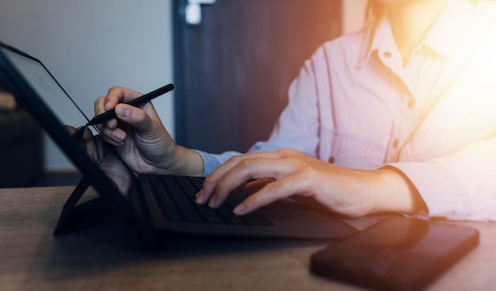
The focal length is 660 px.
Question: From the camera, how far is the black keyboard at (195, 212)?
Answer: 71.4 centimetres

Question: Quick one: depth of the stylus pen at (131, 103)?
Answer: 100.4 centimetres

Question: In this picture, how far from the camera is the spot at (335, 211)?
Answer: 78.5 centimetres

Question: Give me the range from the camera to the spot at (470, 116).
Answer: 108.0 centimetres

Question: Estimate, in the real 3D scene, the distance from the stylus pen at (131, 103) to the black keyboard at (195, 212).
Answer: 34.2 centimetres

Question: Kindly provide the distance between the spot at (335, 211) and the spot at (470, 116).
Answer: 41.2 centimetres

